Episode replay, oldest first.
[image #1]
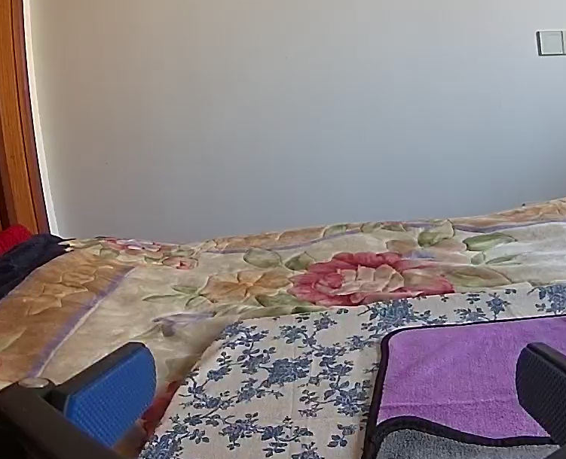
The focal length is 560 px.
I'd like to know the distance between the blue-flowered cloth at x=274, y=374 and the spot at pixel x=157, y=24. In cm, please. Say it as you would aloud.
One hundred fifty-seven centimetres.

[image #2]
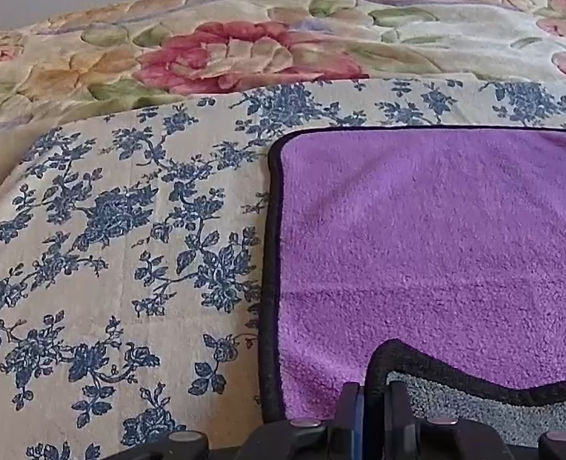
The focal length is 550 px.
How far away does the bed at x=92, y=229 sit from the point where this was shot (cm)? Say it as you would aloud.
Thirty-two centimetres.

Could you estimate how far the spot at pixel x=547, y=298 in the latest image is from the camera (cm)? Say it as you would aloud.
Twenty-four centimetres.

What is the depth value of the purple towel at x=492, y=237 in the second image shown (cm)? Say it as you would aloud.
Twenty-nine centimetres.

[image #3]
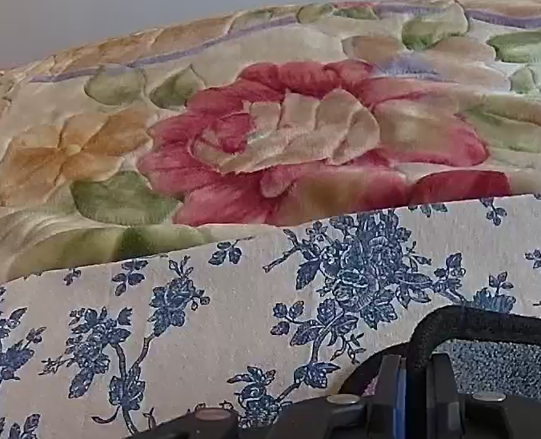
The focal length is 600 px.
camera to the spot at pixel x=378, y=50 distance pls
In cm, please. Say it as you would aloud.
Fifty-four centimetres.

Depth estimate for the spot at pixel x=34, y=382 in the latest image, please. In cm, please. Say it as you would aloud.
Twenty-four centimetres.

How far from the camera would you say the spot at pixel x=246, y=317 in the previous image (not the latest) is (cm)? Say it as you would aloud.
Twenty-five centimetres.

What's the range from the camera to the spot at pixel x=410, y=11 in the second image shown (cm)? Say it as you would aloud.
Seventy-five centimetres.

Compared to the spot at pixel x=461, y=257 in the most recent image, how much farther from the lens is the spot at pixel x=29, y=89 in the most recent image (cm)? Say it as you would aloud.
Thirty-five centimetres.

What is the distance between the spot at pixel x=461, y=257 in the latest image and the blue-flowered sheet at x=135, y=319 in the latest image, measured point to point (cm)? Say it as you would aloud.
Fifteen centimetres.

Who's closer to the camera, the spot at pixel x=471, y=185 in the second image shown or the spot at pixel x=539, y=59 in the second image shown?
The spot at pixel x=471, y=185 in the second image shown.

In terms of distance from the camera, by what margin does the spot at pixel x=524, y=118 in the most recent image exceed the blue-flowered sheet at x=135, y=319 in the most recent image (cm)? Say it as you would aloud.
Fifteen centimetres.

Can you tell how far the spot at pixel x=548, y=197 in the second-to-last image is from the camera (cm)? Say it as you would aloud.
Thirty-two centimetres.

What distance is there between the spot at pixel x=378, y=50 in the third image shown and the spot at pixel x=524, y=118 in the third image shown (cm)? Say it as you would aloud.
Eighteen centimetres.

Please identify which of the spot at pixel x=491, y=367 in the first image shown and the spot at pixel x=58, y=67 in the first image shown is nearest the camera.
The spot at pixel x=491, y=367 in the first image shown.

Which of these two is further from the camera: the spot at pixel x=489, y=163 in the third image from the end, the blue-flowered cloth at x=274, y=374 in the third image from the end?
The spot at pixel x=489, y=163 in the third image from the end.

